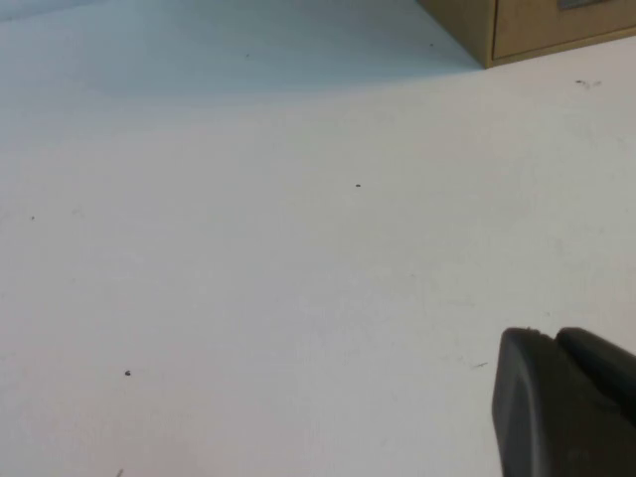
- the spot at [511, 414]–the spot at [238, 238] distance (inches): 9
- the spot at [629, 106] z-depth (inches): 14
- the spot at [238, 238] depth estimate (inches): 12
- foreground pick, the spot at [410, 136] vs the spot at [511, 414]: spot at [511, 414]
